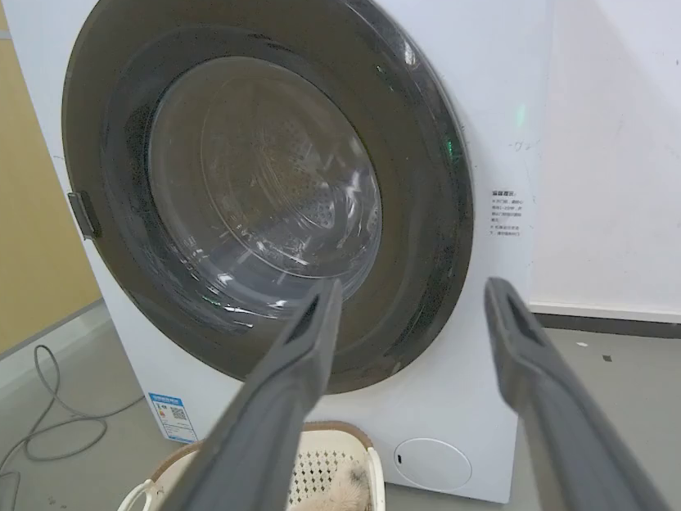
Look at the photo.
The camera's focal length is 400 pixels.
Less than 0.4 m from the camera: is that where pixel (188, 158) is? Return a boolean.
False
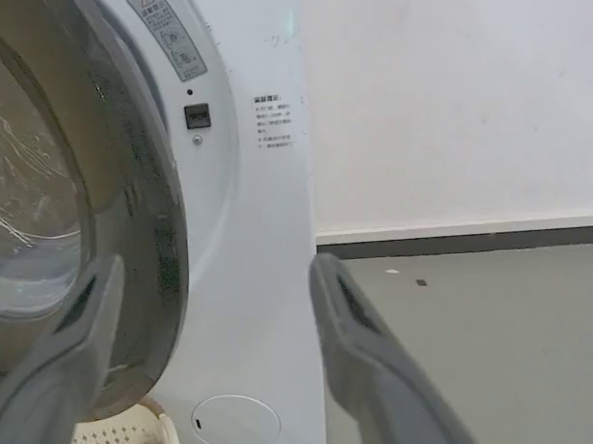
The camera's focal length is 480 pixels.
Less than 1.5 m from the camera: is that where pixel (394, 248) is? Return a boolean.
True
